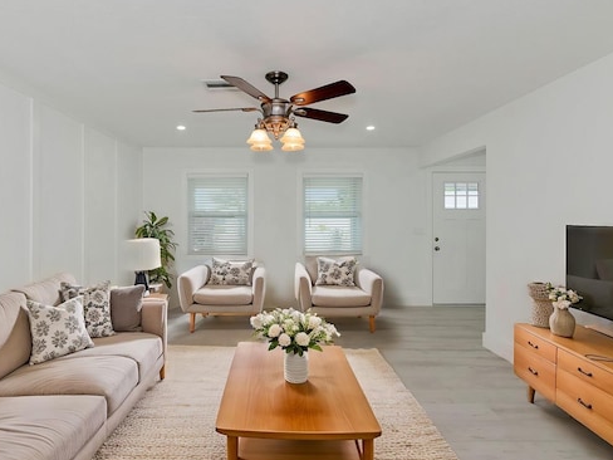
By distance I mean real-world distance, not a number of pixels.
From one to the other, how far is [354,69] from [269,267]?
12.3 ft

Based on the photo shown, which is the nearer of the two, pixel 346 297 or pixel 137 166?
pixel 346 297

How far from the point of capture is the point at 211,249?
6.01 meters

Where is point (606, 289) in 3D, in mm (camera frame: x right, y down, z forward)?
(1899, 379, 2685)

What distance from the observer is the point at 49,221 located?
338cm

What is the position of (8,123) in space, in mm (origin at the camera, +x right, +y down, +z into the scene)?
(-2275, -808, 2812)

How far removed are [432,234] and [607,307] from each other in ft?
11.8

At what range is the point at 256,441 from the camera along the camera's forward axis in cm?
212

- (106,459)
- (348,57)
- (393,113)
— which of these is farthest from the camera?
(393,113)

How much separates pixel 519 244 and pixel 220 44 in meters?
3.12

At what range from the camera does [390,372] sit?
357 cm

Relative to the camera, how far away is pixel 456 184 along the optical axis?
247 inches

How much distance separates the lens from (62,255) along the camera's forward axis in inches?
141

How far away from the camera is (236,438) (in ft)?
6.13

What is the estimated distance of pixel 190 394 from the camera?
304 cm

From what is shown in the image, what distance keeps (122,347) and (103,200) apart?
95.4 inches

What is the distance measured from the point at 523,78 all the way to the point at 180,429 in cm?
354

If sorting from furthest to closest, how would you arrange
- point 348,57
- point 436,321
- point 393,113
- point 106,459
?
1. point 436,321
2. point 393,113
3. point 348,57
4. point 106,459

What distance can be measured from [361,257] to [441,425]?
3.59 meters

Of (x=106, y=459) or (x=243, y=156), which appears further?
(x=243, y=156)

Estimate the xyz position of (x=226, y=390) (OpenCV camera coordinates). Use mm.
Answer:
(-462, 917, 2238)

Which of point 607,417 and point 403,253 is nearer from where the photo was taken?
point 607,417

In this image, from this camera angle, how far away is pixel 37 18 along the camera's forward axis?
6.41ft
